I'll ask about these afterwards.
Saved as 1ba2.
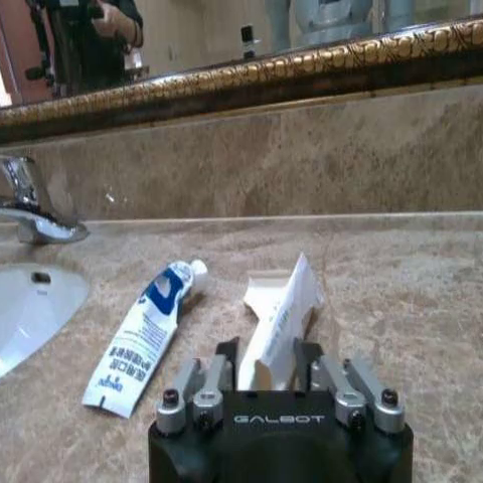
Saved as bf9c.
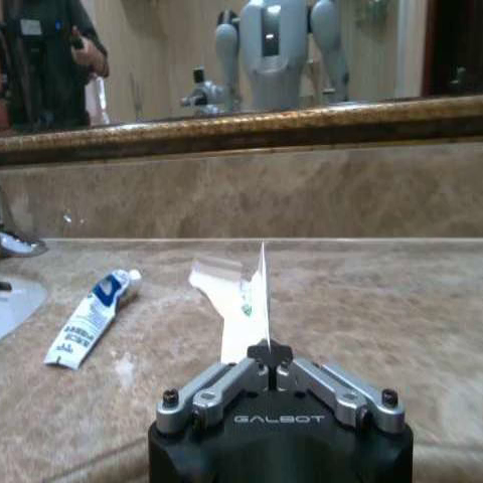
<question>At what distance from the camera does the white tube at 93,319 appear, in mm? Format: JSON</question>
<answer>{"result_mm": 409}</answer>
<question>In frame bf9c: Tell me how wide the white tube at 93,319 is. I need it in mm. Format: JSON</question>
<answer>{"result_mm": 44}</answer>
